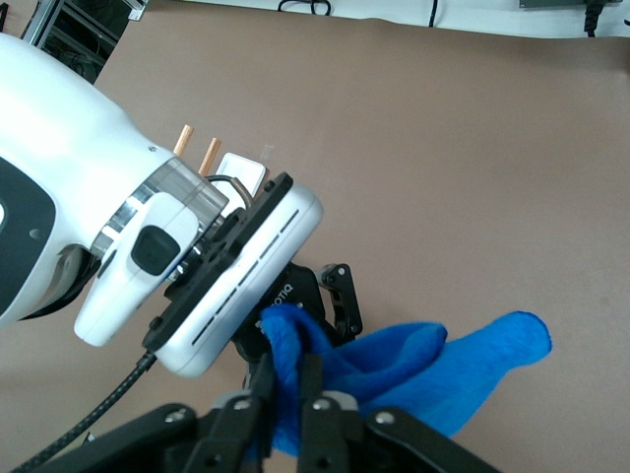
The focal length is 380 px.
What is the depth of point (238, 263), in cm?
18.4
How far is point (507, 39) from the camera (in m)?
0.550
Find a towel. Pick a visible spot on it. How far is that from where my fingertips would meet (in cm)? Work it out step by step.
Where the fingertips would meet: at (292, 376), depth: about 16.4 cm
Towel: at (404, 367), depth: about 15.9 cm
Ahead = object depth - fingertip depth = 15.9 - 16.4 = -0.5 cm
Right of the fingertips: about 4.7 cm
Down from the fingertips: about -0.6 cm
Straight-line distance = sqrt(ahead^2 + right^2 + down^2) = sqrt((-0.5)^2 + 4.7^2 + (-0.6)^2) = 4.8 cm
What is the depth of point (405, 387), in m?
0.150
